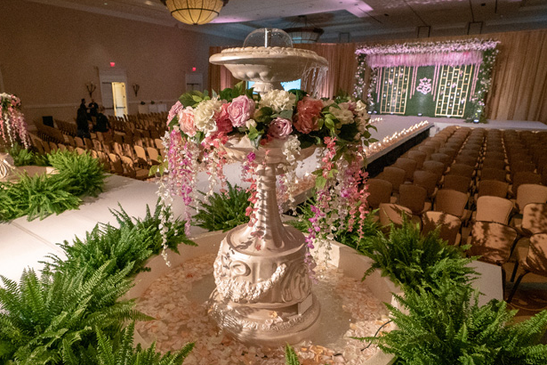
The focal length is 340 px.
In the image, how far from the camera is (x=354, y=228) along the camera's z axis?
10.1 feet

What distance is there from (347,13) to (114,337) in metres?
16.3

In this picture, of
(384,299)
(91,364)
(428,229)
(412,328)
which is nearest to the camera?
(91,364)

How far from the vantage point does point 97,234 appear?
2.48 metres

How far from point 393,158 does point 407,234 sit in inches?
263

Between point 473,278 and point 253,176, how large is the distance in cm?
159

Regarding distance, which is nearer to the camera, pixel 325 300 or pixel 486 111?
pixel 325 300

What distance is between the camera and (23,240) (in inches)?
112

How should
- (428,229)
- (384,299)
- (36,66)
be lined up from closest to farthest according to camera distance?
(384,299) < (428,229) < (36,66)

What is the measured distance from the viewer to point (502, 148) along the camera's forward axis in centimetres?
842

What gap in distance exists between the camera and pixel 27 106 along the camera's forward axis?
466 inches

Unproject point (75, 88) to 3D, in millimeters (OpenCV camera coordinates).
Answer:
(-8197, -3868, 13549)

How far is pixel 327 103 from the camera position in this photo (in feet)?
5.81

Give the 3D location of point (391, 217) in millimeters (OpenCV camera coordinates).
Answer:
(1179, 359, 3583)

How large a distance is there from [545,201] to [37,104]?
48.6ft

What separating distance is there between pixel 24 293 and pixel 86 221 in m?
1.70

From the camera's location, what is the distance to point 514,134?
10.7 metres

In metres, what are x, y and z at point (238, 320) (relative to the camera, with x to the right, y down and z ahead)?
(-0.22, 0.85, 2.09)

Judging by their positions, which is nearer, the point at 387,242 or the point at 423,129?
the point at 387,242

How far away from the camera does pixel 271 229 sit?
2.02 meters

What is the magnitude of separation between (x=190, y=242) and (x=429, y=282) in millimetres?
1803

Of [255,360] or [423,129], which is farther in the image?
[423,129]

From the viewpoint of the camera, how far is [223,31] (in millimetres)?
19362
